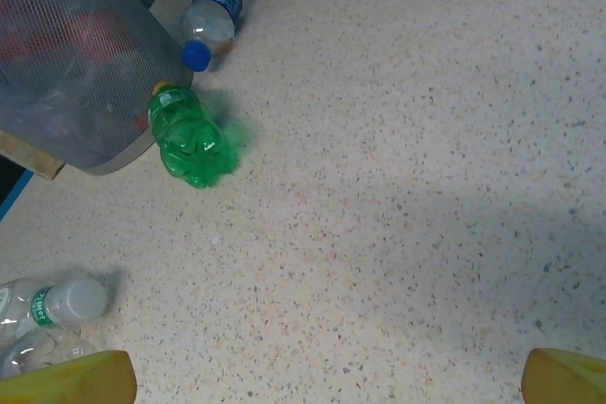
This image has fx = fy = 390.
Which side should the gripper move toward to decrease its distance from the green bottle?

left

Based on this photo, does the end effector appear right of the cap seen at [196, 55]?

Yes.

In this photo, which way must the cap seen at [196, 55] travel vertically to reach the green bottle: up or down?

down

